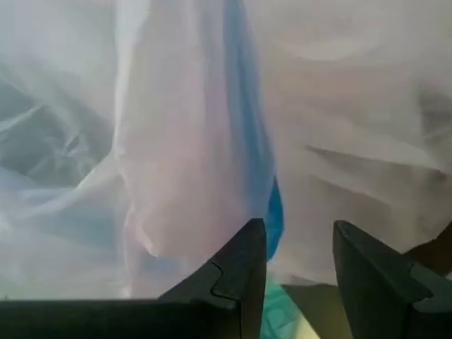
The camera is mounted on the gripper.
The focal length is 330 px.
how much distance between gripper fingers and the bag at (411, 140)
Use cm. About 10.3 centimeters
